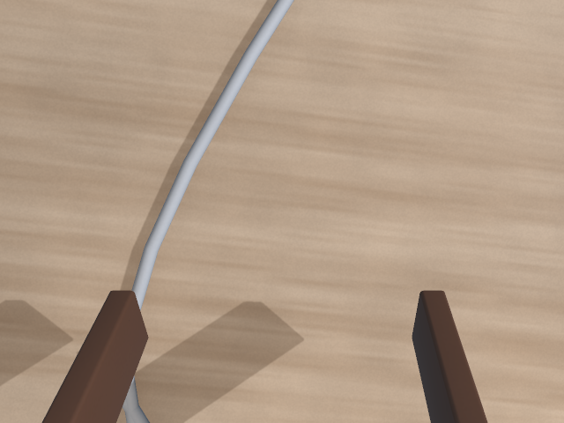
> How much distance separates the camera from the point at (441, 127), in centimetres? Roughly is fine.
16
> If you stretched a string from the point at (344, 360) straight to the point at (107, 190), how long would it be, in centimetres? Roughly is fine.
10
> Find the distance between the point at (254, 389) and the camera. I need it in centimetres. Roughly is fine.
16
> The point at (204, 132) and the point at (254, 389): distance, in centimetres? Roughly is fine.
9
